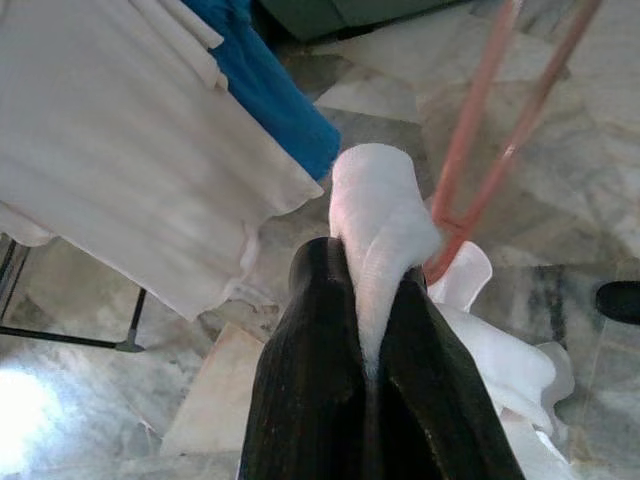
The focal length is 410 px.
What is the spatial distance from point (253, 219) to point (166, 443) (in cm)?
55.1

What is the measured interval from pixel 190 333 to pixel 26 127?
0.59 metres

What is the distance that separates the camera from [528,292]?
0.70 m

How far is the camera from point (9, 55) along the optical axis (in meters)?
0.50

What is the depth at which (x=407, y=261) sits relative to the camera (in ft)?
0.23

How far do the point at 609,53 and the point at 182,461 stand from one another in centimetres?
125.3

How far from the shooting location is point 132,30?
0.55 metres

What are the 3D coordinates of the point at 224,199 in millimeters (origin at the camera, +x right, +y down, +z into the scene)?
(-192, -78, 782)

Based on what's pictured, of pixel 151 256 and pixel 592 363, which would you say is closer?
pixel 592 363

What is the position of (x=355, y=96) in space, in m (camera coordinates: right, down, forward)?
(0.085, -0.372, 1.040)

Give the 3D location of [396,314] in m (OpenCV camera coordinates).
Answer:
(0.012, 0.012, 0.064)

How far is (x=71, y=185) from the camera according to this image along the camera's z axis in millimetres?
612

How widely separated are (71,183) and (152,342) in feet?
1.81

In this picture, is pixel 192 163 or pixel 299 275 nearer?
pixel 299 275

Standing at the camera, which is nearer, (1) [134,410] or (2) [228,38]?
(2) [228,38]

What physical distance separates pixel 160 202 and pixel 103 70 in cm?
22.9

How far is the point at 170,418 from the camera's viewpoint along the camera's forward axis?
0.92 meters

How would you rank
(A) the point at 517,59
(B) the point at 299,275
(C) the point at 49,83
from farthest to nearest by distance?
(A) the point at 517,59, (C) the point at 49,83, (B) the point at 299,275

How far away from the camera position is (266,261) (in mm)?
966

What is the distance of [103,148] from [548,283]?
0.76m

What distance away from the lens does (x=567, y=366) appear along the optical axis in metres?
0.63

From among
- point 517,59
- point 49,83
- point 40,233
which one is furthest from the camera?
point 517,59

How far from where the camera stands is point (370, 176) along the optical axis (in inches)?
3.67
